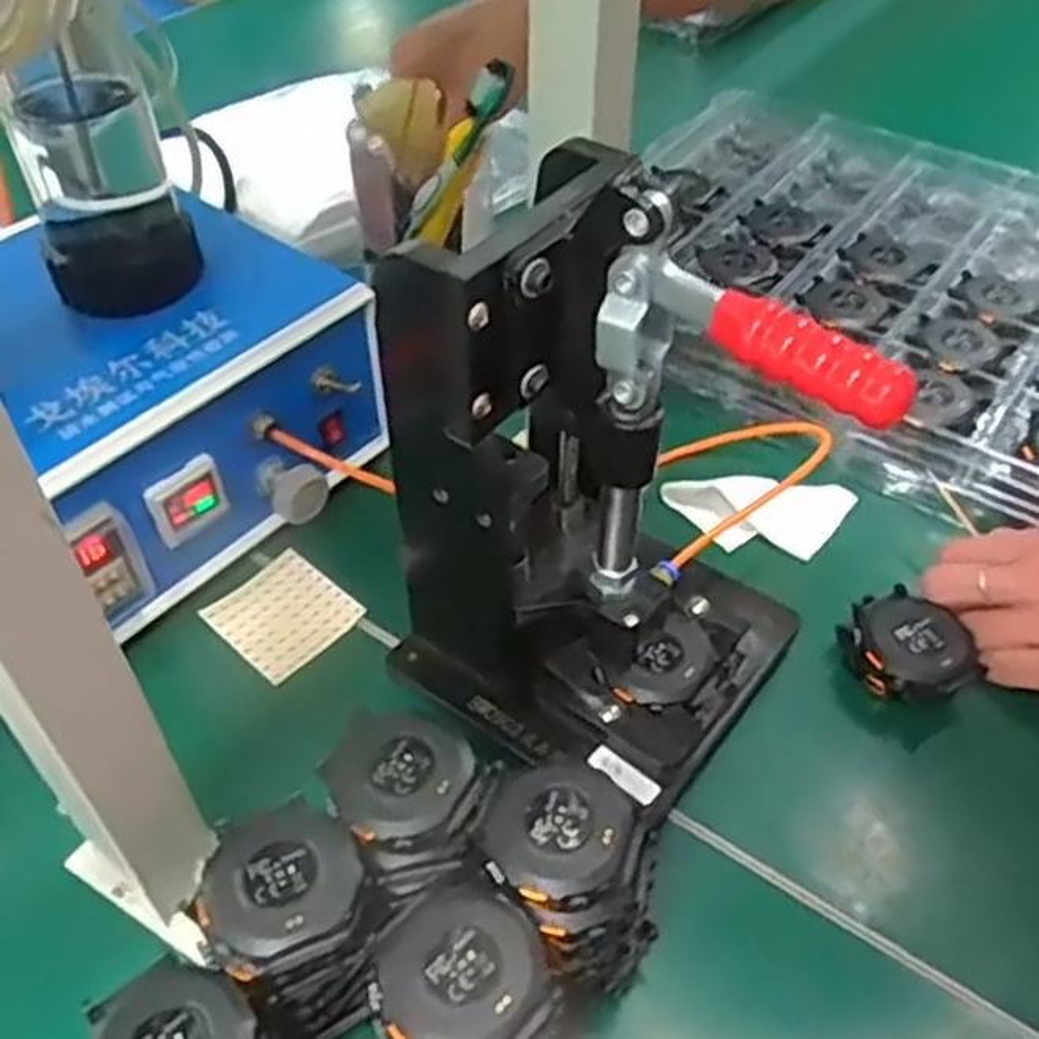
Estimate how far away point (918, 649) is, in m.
0.442
